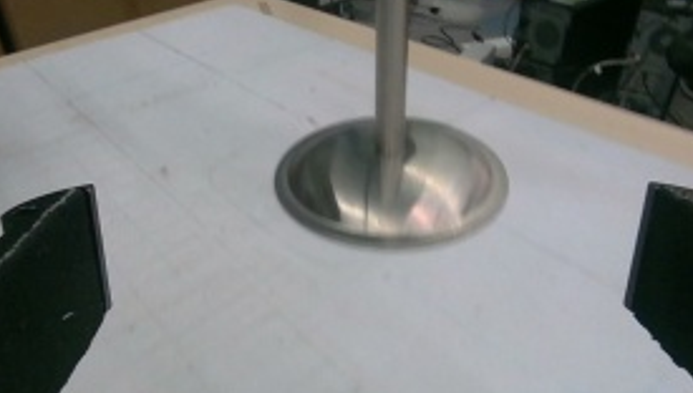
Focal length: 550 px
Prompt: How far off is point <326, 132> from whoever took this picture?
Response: 40.3 centimetres

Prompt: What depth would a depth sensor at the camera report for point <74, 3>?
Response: 173.6 centimetres

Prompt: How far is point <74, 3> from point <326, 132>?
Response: 170.7 centimetres

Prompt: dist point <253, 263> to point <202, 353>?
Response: 6.2 centimetres

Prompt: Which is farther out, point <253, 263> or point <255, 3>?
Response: point <255, 3>

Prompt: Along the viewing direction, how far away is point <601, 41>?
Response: 166.9 centimetres

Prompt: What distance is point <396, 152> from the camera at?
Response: 35.1 centimetres

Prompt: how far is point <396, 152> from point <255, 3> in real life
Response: 47.7 centimetres

